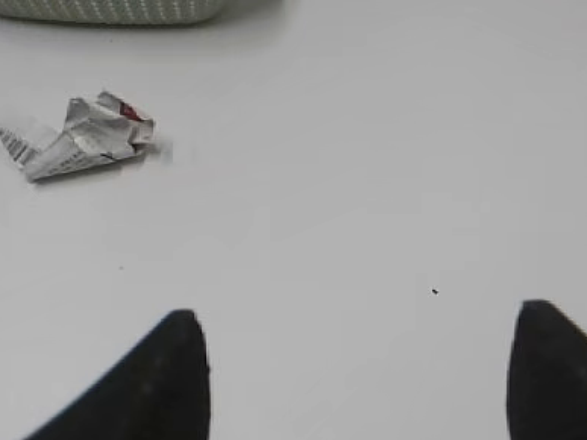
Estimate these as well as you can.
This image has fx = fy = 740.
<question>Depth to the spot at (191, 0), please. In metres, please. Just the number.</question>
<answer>0.495</answer>
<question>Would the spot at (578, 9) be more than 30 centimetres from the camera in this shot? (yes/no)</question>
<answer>Yes.</answer>
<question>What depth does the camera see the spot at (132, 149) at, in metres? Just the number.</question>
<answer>0.437</answer>
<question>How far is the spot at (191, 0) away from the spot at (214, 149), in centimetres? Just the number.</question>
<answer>11.4</answer>
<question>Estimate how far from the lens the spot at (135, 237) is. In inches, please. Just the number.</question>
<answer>16.1</answer>
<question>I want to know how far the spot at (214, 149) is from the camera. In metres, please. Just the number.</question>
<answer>0.447</answer>
